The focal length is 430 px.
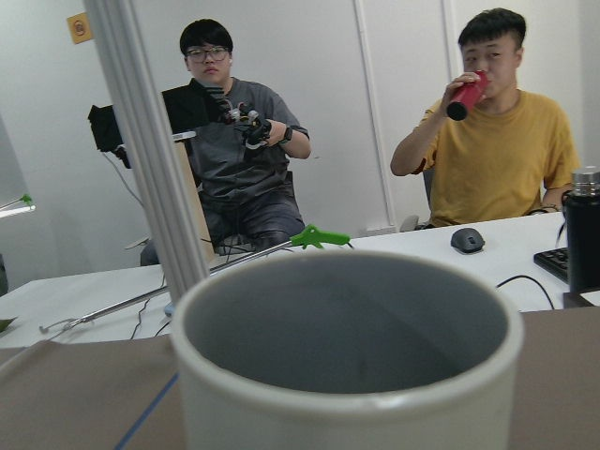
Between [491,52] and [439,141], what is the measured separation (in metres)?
0.35

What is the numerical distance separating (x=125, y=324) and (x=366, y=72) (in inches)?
70.41

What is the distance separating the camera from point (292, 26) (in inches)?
90.23

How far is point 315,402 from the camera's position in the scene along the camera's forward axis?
7.1 cm

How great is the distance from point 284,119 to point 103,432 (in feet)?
4.64

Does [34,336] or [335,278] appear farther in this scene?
[34,336]

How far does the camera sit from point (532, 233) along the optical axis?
1061mm

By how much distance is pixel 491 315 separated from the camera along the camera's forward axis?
0.12 m

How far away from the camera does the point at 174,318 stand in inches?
4.35

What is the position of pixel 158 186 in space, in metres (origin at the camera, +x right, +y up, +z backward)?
(-0.201, 0.053, -0.613)

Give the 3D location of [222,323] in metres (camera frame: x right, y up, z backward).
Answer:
(-0.023, -0.030, -0.128)

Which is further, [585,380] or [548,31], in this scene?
[548,31]

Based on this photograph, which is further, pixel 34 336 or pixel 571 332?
pixel 34 336

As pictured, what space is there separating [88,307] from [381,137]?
5.593 ft

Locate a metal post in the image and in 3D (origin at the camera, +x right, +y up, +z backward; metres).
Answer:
(150, 159), at (-0.210, 0.089, -0.604)

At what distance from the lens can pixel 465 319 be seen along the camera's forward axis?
126 millimetres

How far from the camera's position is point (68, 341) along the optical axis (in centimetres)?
104.1

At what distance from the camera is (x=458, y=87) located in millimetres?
1287
